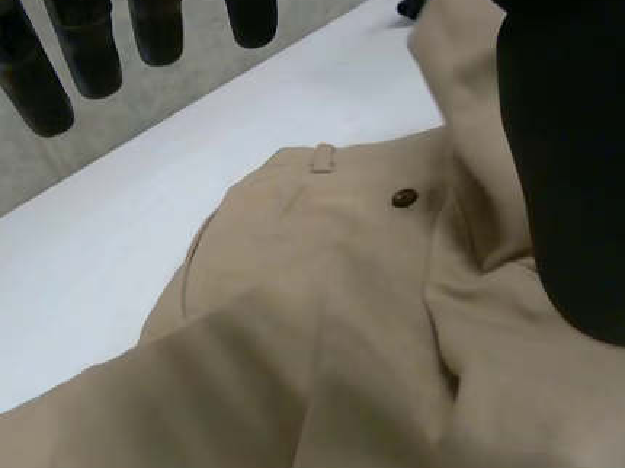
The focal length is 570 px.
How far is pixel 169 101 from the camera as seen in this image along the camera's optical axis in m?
0.801

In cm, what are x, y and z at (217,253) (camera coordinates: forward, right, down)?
(38.6, -6.5, 1.4)

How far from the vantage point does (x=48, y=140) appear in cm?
71.0

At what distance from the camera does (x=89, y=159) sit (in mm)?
746

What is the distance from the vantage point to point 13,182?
693 mm

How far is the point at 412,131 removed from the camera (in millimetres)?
488

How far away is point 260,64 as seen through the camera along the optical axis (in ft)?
2.833

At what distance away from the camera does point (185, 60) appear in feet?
2.633

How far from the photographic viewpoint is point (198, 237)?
1.361 feet

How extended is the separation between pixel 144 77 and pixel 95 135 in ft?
0.344

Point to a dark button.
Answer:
(406,199)

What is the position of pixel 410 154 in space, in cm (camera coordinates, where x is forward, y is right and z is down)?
(42.6, 7.1, -5.7)
